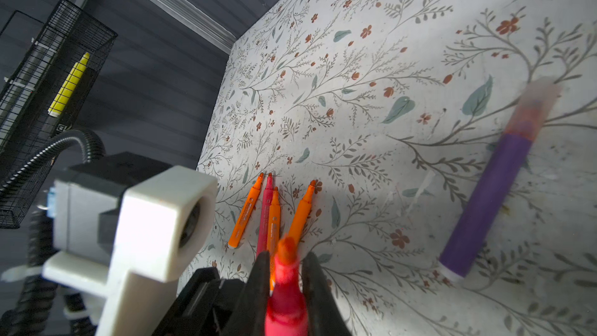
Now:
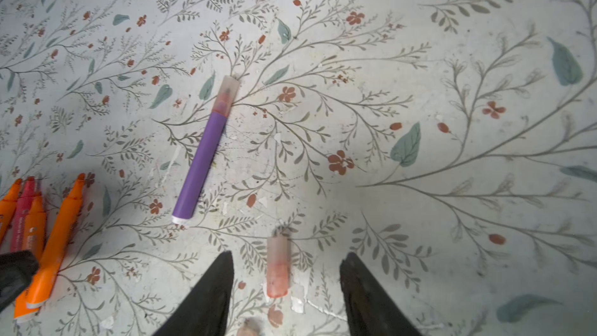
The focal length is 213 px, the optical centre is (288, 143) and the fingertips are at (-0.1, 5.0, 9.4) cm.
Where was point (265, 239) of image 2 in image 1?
out of view
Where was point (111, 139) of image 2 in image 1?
[338, 151]
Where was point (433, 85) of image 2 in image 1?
out of view
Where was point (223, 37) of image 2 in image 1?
[505, 29]
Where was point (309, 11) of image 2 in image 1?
out of view
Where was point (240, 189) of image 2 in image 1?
[581, 267]
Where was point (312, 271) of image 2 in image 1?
out of view
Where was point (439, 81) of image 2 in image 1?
out of view
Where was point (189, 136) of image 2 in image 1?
[449, 161]
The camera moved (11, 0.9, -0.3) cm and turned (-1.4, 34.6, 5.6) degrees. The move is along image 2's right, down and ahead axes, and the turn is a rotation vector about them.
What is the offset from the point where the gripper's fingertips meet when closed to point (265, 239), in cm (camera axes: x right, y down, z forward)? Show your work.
In image 1: out of view, so can't triangulate
Estimated depth ≈ 17.0 cm
Right of the camera ≈ -1.8 cm
Down from the camera ≈ 7.2 cm
From the fingertips = (right, down, depth) - fingertips = (-1.8, 7.2, 17.0) - (-0.1, 5.0, 9.4) = (-1.7, 2.2, 7.6) cm
Is that point where the fingertips would close? no
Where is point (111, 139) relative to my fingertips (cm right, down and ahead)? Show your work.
In image 1: (338, 151)
Lens distortion: small
With the camera's turn undone = (338, 151) rotated by (1.4, -34.6, -5.6) degrees = (205, 147)
Disparity in x = 205 - 111 = 94 px
Pixels from centre = 205 - 288 = -83 px
Depth = (focal length × move right - pixels from centre × move ahead) / disparity = (213 × 11 - (-83) × (-0.3)) / 94 = (2343 - 24.9) / 94 = 2318.1 / 94 = 24.7 cm
Right of the camera = (x - centre x) × depth / focal length = (111 - 288) × 24.7 / 213 = -20.5 cm
Down from the camera = (y - centre y) × depth / focal length = (139 - 143) × 24.7 / 213 = -0.5 cm
From the fingertips = (right, down, depth) - fingertips = (-20.5, -0.5, 24.7) - (-0.1, 5.0, 9.4) = (-20.4, -5.5, 15.3) cm
Is that point where the fingertips would close? no
